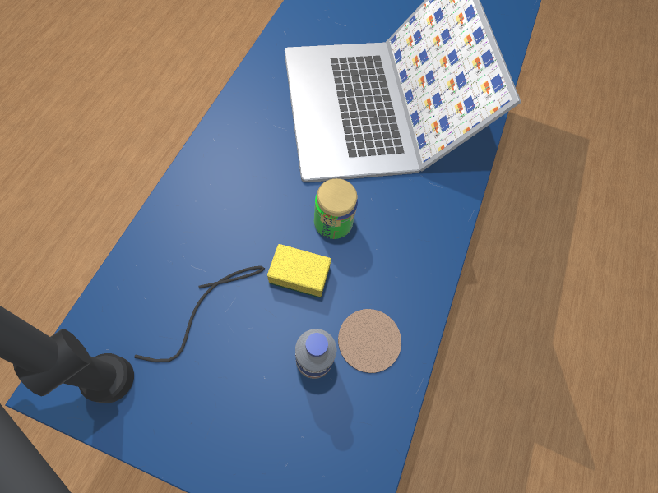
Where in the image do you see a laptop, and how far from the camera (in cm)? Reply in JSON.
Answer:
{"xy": [398, 94], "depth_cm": 90.7}

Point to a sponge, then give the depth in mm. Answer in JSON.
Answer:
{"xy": [298, 270], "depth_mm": 703}

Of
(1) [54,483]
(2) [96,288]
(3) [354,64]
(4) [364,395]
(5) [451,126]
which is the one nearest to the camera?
(1) [54,483]

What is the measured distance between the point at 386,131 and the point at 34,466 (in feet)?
2.486

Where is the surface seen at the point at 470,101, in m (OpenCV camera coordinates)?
(0.250, -0.256, 0.757)

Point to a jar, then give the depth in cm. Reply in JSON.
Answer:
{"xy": [335, 208], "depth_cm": 68.7}

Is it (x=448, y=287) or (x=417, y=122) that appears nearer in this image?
(x=448, y=287)

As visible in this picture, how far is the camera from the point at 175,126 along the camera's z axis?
167.5cm

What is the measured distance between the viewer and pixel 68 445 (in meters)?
1.206

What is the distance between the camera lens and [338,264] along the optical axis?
75.5cm

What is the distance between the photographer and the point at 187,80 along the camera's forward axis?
177.2 centimetres

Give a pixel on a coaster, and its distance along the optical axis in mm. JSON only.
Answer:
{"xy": [369, 341], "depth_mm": 698}

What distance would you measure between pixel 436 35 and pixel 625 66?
164.4cm

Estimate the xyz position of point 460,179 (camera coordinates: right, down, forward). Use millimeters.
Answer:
(258, -132, 843)

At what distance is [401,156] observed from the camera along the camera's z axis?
84.3 cm

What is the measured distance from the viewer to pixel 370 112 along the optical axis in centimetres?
88.2

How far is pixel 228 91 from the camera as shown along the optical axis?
35.39 inches

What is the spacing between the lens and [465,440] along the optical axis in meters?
1.274

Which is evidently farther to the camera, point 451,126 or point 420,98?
point 420,98

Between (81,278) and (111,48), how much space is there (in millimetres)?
1035

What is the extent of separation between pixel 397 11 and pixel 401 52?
0.183 m
